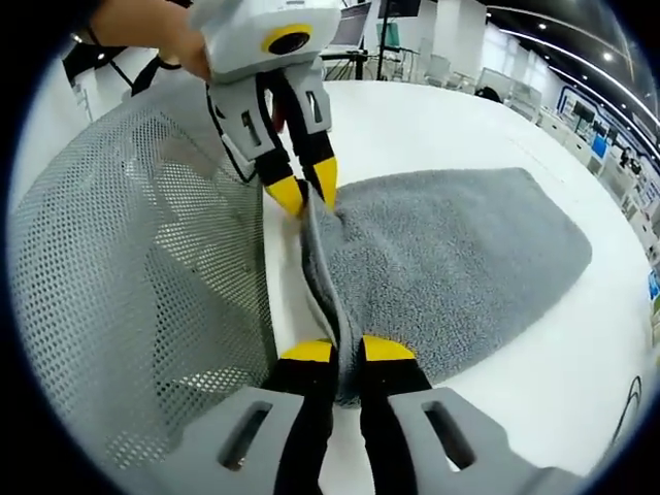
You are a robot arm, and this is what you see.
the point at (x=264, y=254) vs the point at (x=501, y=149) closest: point at (x=264, y=254)
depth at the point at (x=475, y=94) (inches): 71.5
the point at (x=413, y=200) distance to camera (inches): 7.7
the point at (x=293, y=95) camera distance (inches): 5.3
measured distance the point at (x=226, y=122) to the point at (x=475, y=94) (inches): 116.1
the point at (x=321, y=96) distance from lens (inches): 5.7
